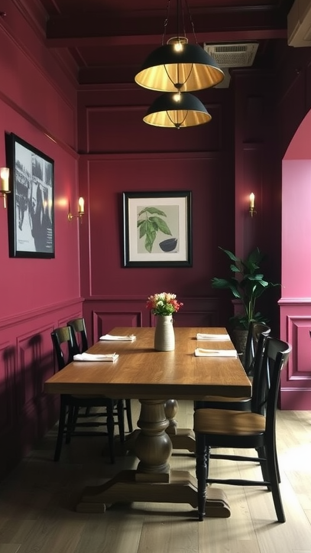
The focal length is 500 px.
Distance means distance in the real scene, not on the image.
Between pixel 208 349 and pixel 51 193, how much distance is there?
6.58 feet

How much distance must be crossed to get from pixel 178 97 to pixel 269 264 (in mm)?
2549

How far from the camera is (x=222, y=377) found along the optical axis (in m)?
2.51

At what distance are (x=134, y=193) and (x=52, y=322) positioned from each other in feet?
5.94

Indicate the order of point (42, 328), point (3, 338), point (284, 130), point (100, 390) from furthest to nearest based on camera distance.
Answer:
point (284, 130) → point (42, 328) → point (3, 338) → point (100, 390)

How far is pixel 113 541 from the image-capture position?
8.08 feet

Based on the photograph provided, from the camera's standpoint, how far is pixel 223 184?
5.35 meters

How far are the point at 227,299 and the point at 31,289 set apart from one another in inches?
91.1

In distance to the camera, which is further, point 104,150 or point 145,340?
point 104,150

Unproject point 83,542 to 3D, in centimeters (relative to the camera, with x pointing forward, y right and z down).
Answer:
(246, -36, 133)

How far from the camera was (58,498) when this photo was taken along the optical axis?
2.91 metres

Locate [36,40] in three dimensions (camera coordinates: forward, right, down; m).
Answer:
(3.95, -0.94, -1.86)

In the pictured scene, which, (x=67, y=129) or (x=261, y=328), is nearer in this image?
(x=261, y=328)

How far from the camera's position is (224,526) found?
2594 mm

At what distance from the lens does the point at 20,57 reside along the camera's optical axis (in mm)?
3636

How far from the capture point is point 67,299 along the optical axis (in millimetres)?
4853

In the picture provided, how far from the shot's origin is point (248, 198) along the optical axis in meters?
5.15

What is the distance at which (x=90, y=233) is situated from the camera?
5.43m

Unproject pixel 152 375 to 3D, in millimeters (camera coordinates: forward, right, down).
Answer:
(2576, -14, 515)

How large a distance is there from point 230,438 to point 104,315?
3009 mm

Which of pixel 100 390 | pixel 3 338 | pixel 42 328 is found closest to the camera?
pixel 100 390

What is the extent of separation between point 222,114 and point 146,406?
140 inches

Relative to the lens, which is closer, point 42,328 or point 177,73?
point 177,73
